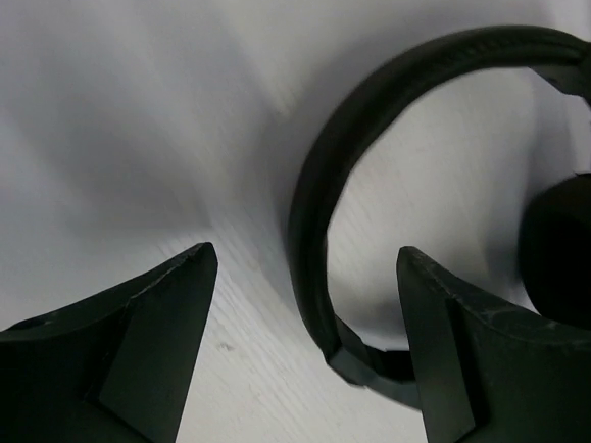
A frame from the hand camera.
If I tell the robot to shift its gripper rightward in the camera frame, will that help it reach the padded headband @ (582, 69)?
Yes.
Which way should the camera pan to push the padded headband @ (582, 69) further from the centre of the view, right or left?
Left.
